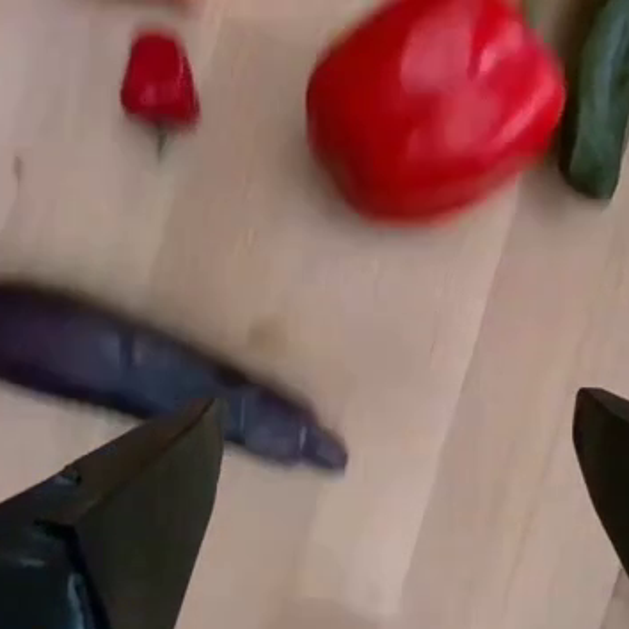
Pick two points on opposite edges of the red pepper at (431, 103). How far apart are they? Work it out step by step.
Physical span ~ 7.8 cm
Endpoints: (333, 177), (529, 30)
Span in the image = sqrt((529 - 333)**2 + (177 - 30)**2) = 245 px
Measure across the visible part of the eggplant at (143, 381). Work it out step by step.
Physical span ~ 3.2 cm
Endpoints: (133, 414), (160, 332)
Span in the image = sqrt((160 - 133)**2 + (414 - 332)**2) = 86 px
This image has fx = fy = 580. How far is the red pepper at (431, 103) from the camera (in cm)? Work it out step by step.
Distance = focal length * physical span / span in the image = 580 * 7.8 / 245 = 18.5 cm
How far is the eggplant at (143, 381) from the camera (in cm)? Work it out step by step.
Distance = focal length * physical span / span in the image = 580 * 3.2 / 86 = 21.6 cm
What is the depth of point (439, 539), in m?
0.255
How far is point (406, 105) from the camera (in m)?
0.180
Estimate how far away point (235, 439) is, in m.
0.223
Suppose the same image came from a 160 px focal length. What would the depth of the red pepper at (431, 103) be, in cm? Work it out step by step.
Distance = focal length * physical span / span in the image = 160 * 7.8 / 245 = 5.1 cm
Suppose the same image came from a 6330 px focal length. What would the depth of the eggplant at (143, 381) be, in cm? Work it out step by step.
Distance = focal length * physical span / span in the image = 6330 * 3.2 / 86 = 235.5 cm
